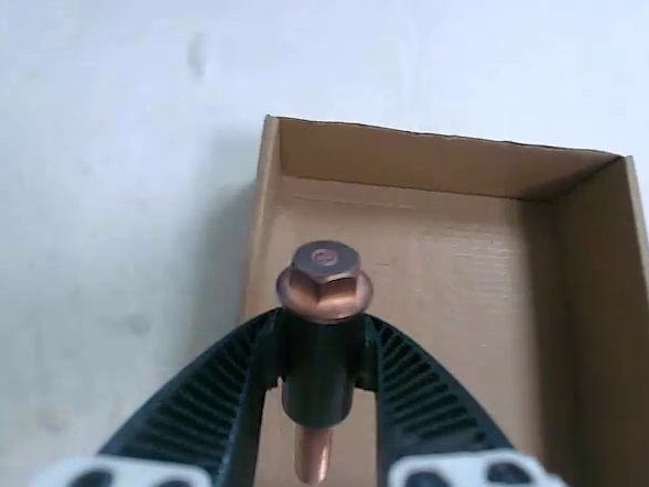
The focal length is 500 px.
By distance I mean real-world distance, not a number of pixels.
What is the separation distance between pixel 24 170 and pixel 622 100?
0.31m

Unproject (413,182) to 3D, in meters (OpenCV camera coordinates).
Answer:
(0.043, -0.029, 0.235)

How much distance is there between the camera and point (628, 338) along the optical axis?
0.613 ft

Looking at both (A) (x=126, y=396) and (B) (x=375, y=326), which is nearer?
(B) (x=375, y=326)

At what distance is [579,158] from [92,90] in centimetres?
22.8

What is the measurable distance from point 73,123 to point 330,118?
124mm

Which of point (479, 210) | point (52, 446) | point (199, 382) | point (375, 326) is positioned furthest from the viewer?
point (479, 210)

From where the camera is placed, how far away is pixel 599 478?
0.20 m

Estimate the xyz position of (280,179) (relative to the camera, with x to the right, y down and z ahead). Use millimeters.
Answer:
(-21, -30, 233)

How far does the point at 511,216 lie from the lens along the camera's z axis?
9.55 inches

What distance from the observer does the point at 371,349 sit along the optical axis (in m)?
0.12

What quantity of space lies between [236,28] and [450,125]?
0.13 meters

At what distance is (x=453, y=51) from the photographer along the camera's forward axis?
27.8cm

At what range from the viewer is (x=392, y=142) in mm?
205

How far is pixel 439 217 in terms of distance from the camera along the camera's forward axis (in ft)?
0.78

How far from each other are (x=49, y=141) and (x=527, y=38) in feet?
0.86

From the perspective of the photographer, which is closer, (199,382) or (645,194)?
(199,382)

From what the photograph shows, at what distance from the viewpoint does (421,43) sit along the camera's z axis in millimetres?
278

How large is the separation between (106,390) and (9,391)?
3.7 cm

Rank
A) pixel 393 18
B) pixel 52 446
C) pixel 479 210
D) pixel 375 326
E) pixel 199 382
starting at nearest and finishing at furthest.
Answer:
pixel 199 382 → pixel 375 326 → pixel 52 446 → pixel 479 210 → pixel 393 18

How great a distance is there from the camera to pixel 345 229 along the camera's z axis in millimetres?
232

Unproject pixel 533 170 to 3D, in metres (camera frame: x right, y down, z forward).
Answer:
(0.093, -0.032, 0.218)

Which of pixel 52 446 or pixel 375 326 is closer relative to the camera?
pixel 375 326
